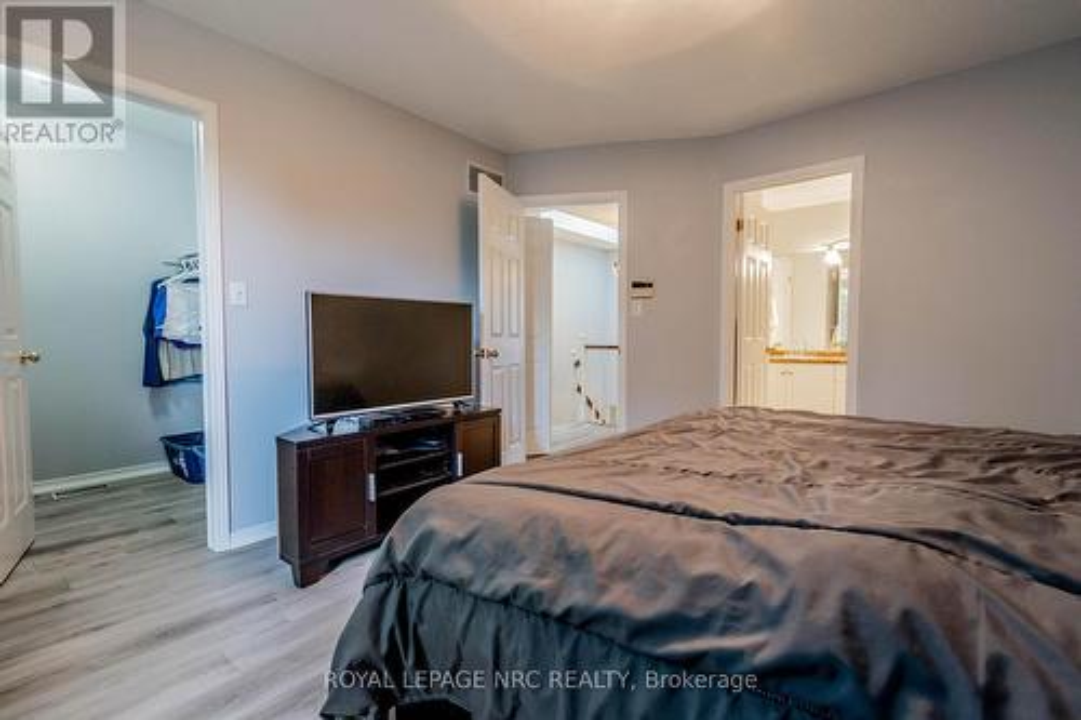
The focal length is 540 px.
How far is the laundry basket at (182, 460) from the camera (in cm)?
374.0
